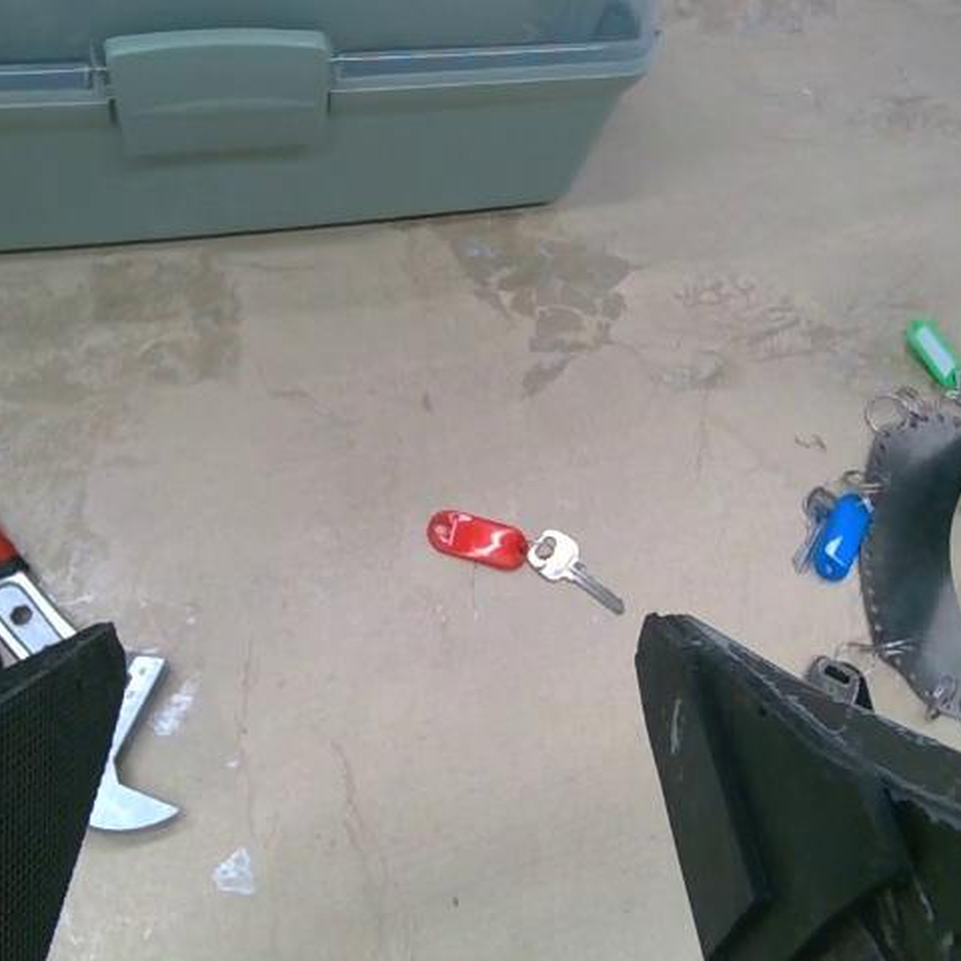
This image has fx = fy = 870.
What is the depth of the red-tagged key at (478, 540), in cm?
41.3
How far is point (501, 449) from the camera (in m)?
0.444
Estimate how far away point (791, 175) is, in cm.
56.8
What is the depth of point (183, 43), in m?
0.341
